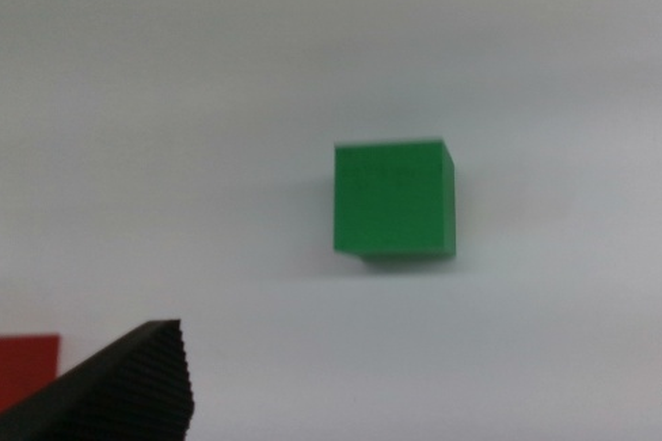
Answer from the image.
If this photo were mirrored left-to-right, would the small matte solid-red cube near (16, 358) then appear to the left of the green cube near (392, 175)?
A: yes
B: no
B
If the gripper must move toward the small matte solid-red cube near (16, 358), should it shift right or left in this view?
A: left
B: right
A
